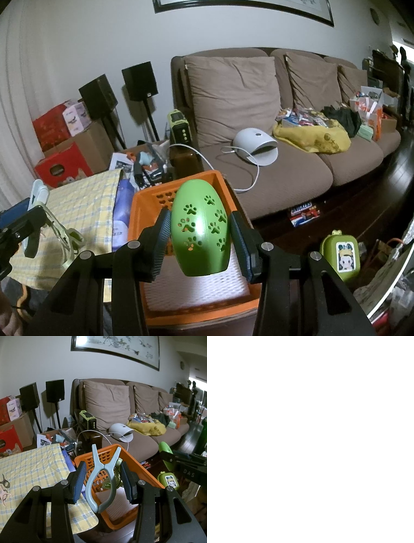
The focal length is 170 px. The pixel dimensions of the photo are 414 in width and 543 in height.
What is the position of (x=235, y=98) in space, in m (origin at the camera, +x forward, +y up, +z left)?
(0.822, 0.365, -0.151)

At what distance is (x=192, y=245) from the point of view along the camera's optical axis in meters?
0.100

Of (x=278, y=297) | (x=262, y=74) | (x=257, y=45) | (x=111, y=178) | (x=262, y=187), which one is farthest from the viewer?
(x=257, y=45)

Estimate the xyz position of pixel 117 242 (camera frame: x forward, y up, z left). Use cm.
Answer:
(28.1, -15.1, 17.8)

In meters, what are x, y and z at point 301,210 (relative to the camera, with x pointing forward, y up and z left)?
(0.881, -0.255, -0.574)

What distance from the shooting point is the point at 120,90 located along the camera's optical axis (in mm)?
961

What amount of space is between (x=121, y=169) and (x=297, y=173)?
65.0cm

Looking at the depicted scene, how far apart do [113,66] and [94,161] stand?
649 millimetres

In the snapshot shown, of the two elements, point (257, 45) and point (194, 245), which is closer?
point (194, 245)

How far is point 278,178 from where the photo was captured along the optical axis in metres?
0.603

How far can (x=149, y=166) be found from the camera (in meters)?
0.763

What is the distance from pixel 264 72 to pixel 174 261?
3.340 ft

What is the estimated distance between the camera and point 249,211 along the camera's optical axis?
56.1cm

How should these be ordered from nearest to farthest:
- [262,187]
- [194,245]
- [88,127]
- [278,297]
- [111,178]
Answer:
[278,297]
[194,245]
[111,178]
[262,187]
[88,127]

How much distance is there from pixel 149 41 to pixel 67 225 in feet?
3.641

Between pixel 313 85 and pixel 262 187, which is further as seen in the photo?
pixel 313 85

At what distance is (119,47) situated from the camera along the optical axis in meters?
0.787

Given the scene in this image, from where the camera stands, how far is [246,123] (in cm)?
83.8

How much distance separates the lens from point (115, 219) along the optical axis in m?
0.331

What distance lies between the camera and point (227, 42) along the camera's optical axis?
0.925 metres

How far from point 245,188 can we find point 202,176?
21.7 cm

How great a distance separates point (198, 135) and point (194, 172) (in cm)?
37.5

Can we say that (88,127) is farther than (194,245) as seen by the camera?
Yes
